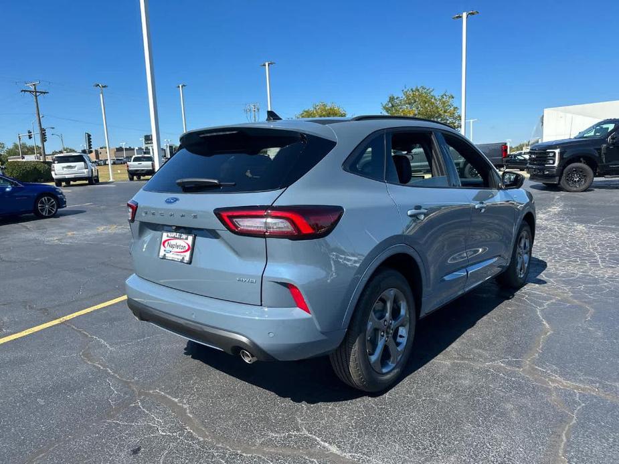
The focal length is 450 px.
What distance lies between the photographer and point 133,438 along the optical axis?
8.55ft

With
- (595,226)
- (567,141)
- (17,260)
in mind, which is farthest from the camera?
(567,141)

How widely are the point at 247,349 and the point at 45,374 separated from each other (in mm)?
1935

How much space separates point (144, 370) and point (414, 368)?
2047mm

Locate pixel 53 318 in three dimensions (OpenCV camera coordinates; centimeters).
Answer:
(-261, 88, 461)

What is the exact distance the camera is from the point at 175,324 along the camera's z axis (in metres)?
2.81

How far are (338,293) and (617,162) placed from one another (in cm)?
1540

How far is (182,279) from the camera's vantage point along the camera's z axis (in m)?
2.81

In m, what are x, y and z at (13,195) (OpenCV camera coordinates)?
(-7.91, -0.98, 12.07)

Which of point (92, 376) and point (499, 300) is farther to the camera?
point (499, 300)

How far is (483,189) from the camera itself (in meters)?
4.17

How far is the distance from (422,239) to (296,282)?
1180mm

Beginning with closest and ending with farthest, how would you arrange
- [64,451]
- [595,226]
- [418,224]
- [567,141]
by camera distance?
[64,451] → [418,224] → [595,226] → [567,141]

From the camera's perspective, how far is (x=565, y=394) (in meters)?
2.97

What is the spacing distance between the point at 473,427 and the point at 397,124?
2.14 metres

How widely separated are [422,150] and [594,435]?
2.36 metres

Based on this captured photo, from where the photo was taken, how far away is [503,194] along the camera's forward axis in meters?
4.60

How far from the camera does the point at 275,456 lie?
7.95 ft

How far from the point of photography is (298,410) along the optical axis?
2871 millimetres

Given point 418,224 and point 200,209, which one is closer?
point 200,209

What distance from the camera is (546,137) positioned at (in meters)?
48.0

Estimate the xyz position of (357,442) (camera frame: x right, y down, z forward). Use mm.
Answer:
(265, 1179, 2521)

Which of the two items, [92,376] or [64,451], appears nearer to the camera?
[64,451]
